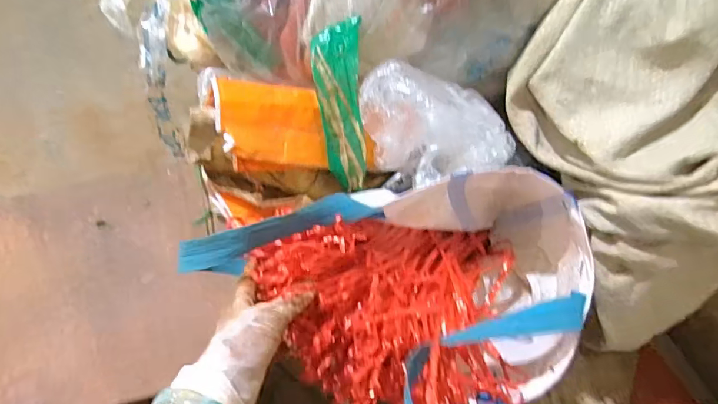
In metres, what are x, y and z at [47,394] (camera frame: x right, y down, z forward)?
(-0.322, 0.199, 0.463)

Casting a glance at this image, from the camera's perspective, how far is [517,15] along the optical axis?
48.2 cm

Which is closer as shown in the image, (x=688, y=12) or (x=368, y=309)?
(x=368, y=309)

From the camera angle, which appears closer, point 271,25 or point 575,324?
point 575,324

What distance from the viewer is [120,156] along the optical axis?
1.003 metres

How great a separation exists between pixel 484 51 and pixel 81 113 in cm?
90.5

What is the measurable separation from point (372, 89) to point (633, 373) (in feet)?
2.103

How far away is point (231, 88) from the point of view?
418mm

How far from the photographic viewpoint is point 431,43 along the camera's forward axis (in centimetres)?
50.0

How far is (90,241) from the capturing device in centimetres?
54.9

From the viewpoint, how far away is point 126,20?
2.036 ft

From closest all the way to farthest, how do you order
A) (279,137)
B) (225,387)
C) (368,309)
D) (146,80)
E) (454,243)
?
(225,387) → (368,309) → (279,137) → (454,243) → (146,80)

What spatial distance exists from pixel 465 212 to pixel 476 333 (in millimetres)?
131

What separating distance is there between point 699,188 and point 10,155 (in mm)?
1161

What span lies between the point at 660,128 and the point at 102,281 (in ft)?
2.096

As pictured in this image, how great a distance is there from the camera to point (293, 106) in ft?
1.456

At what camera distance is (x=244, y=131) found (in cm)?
41.1

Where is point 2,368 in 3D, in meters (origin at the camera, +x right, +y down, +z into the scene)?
(-0.374, 0.174, 0.465)

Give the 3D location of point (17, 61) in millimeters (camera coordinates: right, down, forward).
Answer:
(-854, -351, 1077)

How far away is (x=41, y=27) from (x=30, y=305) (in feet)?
3.239

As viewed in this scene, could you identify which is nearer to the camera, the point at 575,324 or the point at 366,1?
the point at 575,324

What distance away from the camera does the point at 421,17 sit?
1.526 ft

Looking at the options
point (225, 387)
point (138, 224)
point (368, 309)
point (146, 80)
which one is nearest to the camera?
point (225, 387)
